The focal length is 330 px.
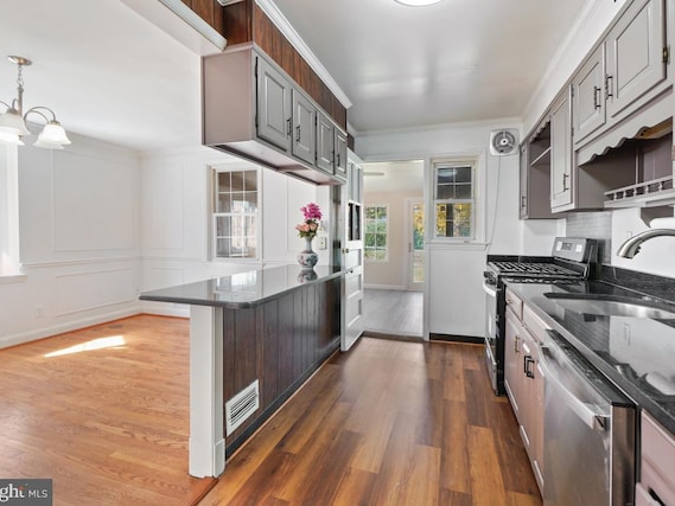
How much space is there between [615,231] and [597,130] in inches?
33.3

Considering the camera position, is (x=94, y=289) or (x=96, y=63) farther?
(x=94, y=289)

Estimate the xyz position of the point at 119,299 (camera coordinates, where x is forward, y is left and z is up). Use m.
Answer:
(5.12, 3.31, -0.70)

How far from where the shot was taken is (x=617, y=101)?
147 cm

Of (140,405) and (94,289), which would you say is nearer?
(140,405)

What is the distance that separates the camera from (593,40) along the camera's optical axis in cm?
182

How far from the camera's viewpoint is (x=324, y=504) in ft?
5.09

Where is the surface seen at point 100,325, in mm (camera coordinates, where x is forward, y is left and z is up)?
(4777, 3348, -1025)

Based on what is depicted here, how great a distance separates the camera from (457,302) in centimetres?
391

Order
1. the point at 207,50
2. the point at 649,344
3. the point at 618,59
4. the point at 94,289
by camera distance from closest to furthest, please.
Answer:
the point at 649,344 → the point at 618,59 → the point at 207,50 → the point at 94,289

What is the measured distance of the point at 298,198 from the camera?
171 inches

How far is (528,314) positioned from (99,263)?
5426mm

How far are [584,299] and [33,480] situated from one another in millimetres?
3083

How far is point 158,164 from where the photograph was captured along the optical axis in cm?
523

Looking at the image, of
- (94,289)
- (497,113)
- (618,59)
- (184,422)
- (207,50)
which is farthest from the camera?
(94,289)

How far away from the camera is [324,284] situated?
3320 mm

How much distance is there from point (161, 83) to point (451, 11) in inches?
97.0

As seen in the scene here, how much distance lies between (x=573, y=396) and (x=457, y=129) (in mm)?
3544

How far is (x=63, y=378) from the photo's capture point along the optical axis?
9.84ft

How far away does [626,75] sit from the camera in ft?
4.59

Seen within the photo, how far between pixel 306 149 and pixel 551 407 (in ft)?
7.05

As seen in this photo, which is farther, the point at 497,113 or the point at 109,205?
the point at 109,205

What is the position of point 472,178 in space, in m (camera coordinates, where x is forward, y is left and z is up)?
(3.97, -1.67, 0.92)
